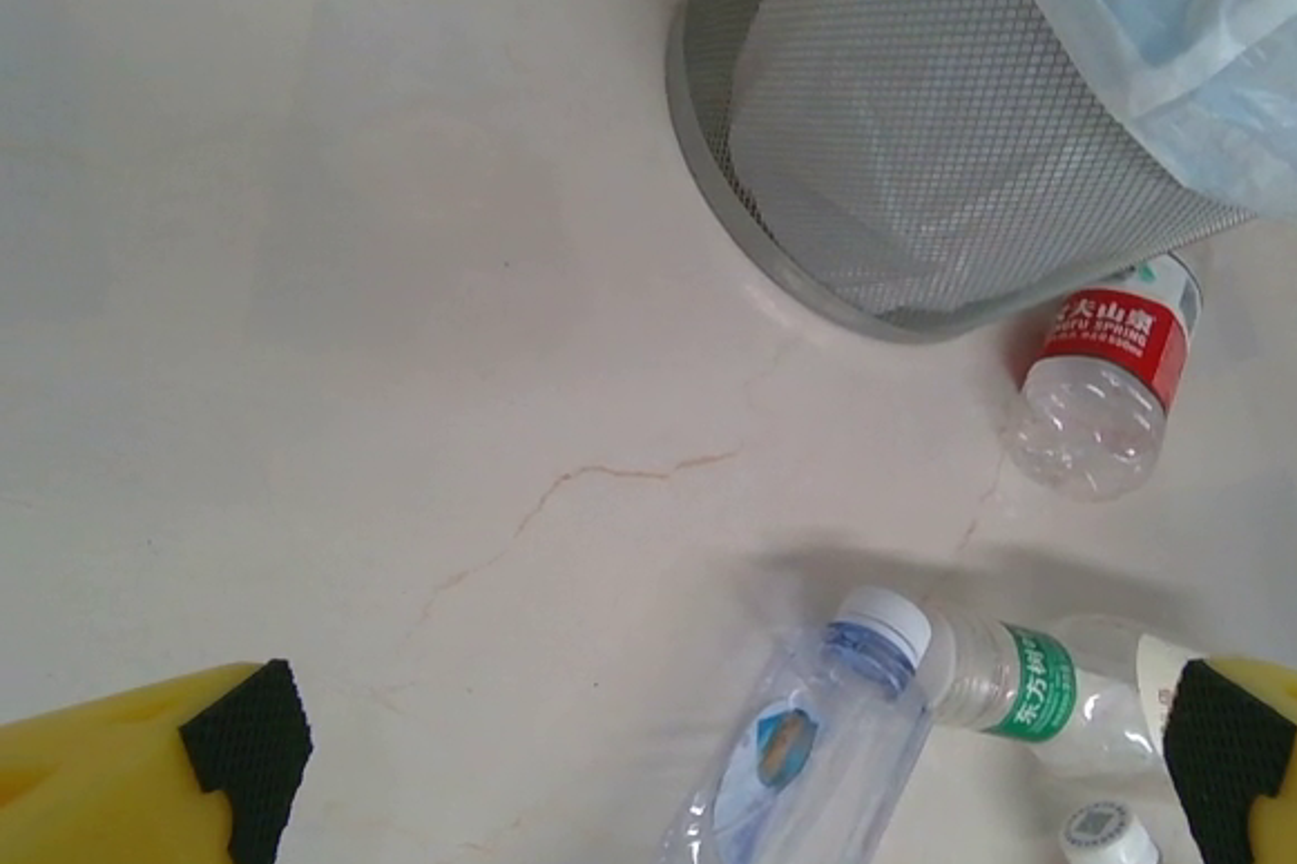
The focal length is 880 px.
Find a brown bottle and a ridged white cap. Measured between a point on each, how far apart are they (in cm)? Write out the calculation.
Brown bottle: pixel (1112, 858), depth ~ 30.7 cm
Ridged white cap: pixel (876, 608), depth ~ 29.5 cm
Gap across the image ~ 12.6 cm
Depth gap = 30.7 - 29.5 = 1.2 cm
Distance = sqrt(gap across the image**2 + depth gap**2) = sqrt(12.6**2 + 1.2**2) = 12.7 cm
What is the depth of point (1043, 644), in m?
0.320
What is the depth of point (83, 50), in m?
0.261
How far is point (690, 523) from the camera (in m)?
0.314
